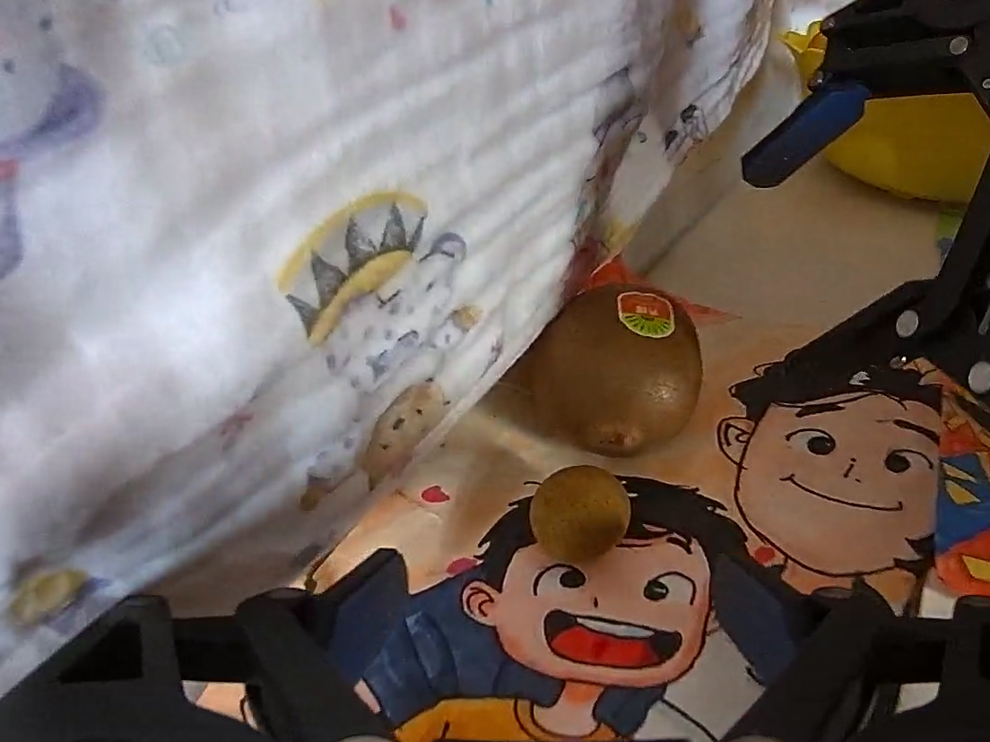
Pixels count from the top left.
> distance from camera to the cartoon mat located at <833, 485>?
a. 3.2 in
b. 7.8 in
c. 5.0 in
b
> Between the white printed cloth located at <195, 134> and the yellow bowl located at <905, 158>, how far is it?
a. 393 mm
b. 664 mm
a
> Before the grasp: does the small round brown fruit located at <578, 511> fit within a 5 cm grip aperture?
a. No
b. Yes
b
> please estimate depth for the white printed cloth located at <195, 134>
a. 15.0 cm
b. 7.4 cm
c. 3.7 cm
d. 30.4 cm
b
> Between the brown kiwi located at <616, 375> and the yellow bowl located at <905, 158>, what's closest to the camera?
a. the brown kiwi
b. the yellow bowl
a
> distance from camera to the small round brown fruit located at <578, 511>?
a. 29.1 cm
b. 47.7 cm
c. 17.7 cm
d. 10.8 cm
c
